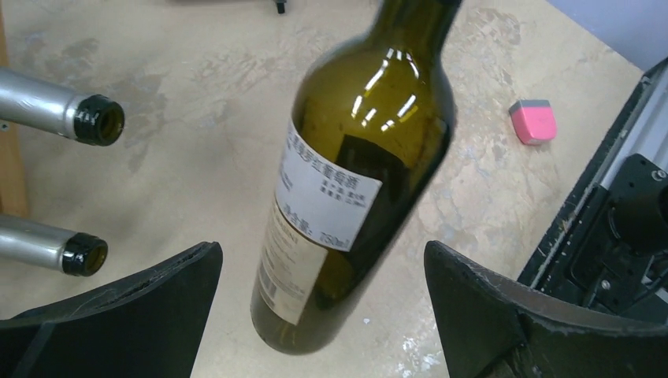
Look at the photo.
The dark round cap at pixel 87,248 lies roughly 0.182 m from the fingertips.
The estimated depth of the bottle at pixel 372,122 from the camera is 0.127 m.
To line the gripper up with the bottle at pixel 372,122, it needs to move 0.020 m to the right.
